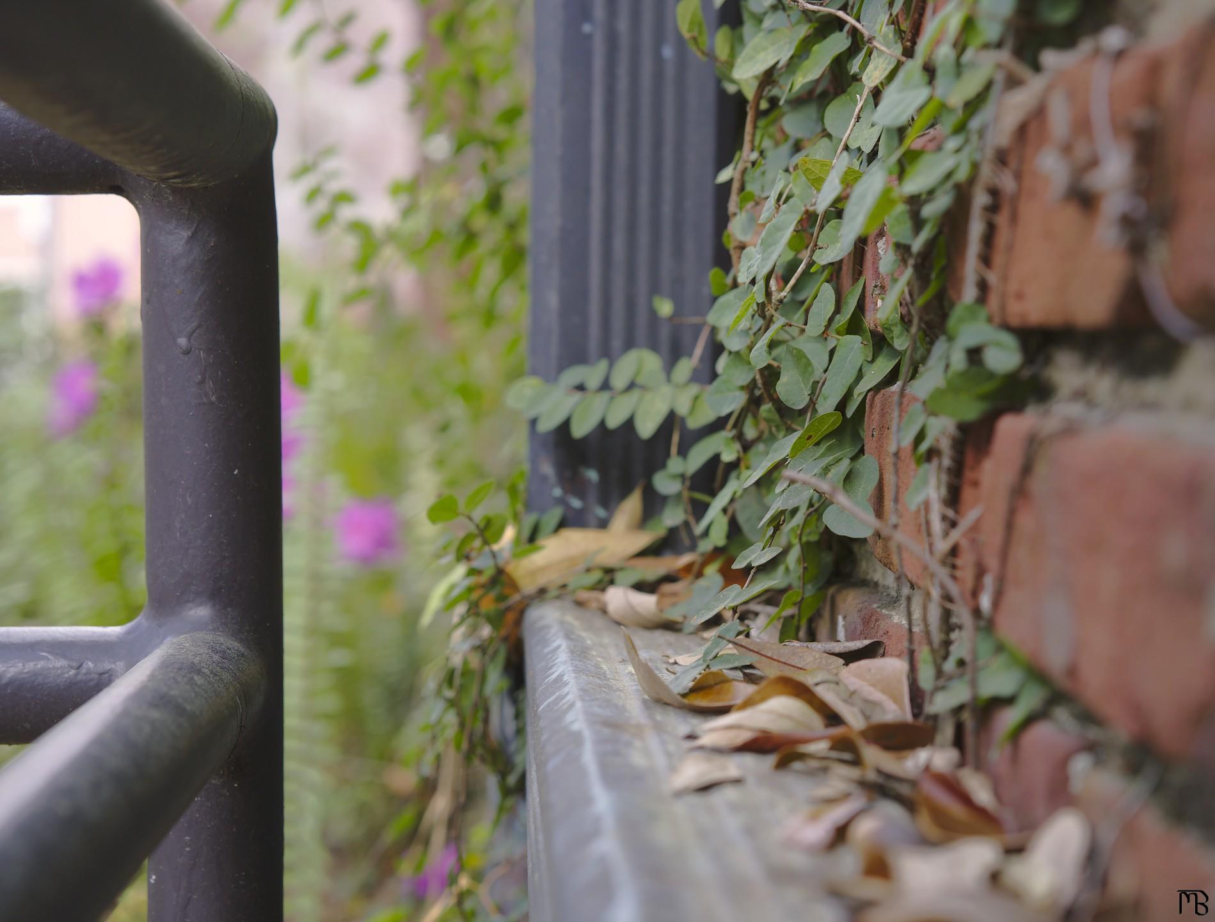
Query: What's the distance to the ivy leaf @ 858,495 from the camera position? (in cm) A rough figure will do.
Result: 75 centimetres.
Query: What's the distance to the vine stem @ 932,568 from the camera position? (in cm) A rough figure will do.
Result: 62 centimetres.
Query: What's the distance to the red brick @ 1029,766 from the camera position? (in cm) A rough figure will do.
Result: 57 centimetres.
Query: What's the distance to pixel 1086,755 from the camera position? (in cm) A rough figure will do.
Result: 55 centimetres.
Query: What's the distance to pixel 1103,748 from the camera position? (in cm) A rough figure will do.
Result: 55 centimetres.
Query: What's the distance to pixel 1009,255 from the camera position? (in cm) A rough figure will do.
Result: 60 centimetres.
